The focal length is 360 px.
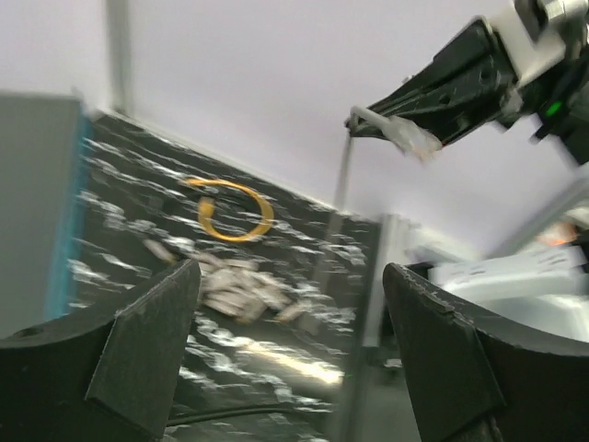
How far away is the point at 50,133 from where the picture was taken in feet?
1.040

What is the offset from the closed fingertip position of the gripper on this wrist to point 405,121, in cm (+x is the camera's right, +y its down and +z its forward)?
(9.8, -10.9, 16.3)

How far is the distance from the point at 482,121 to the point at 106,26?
802 mm

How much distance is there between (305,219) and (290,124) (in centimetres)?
22.0

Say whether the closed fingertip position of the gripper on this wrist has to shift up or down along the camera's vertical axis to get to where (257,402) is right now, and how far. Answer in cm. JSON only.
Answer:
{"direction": "down", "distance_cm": 24.5}

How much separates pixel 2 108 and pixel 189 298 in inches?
12.60

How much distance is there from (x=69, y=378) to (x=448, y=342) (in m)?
0.082

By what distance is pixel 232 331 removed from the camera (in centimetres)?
58.9

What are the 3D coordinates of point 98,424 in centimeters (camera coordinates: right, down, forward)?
(-4.2, 4.3, 7.5)

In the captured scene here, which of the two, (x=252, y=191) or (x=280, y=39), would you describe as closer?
(x=280, y=39)

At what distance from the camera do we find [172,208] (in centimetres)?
72.0

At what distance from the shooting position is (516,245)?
0.867 meters

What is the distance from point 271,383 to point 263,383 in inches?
0.52

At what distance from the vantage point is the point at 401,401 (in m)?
0.593

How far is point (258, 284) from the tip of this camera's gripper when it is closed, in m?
0.519

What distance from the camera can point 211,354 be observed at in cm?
55.5

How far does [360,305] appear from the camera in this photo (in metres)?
0.703

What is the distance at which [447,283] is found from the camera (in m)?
0.555

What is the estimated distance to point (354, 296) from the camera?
0.712 m

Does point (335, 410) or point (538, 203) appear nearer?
point (335, 410)

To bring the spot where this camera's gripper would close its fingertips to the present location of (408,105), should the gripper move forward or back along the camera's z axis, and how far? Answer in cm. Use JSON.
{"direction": "forward", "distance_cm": 15.1}

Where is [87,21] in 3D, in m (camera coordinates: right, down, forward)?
(-0.417, -0.406, 0.711)

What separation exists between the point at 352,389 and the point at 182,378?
269 millimetres

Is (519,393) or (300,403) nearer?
(519,393)

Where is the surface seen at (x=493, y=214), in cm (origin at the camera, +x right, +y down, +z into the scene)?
(46.8, -2.4, 84.3)

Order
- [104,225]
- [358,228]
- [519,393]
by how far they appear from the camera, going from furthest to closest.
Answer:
[358,228], [104,225], [519,393]

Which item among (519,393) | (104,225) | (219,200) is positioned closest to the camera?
(519,393)
